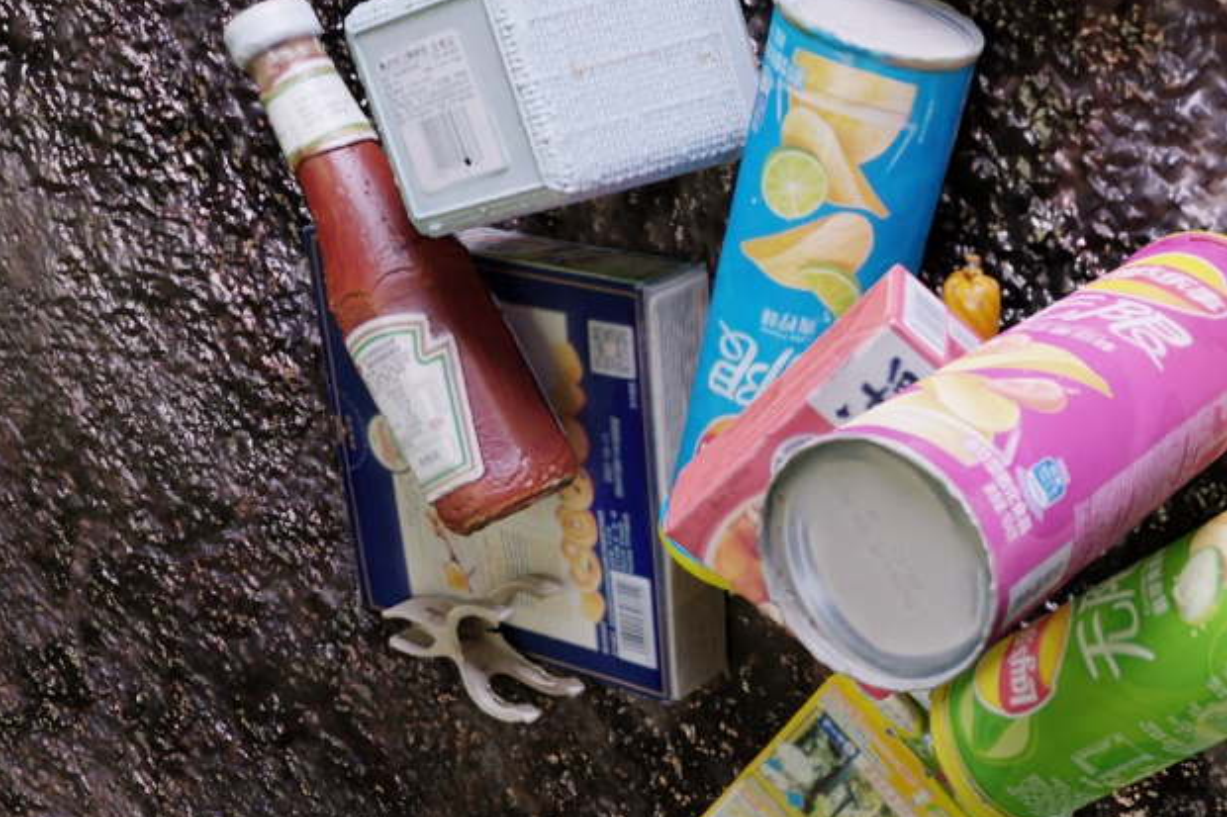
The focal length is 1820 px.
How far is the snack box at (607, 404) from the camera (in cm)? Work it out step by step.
Edge pixels: (550, 237), (550, 667)
Actual span ≈ 18.1 cm
Span in pixels = 667 - 237 = 430 px
Depth = focal length × actual span / span in pixels = 1820 × 18.1 / 430 = 76.6 cm
